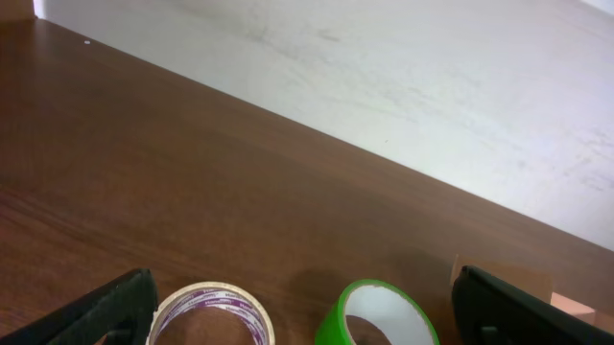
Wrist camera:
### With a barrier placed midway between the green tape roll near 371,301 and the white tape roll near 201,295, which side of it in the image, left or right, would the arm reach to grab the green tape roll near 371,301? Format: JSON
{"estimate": "right"}

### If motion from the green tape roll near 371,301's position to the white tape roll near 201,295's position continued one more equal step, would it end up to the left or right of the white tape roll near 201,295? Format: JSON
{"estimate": "left"}

